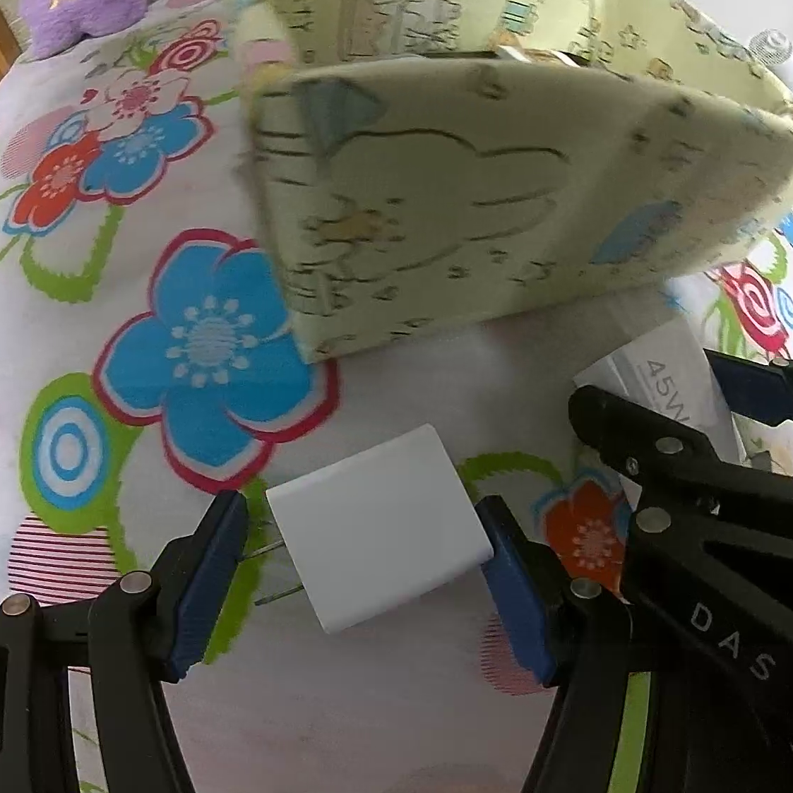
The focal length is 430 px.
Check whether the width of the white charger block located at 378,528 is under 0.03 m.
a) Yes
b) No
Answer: b) No
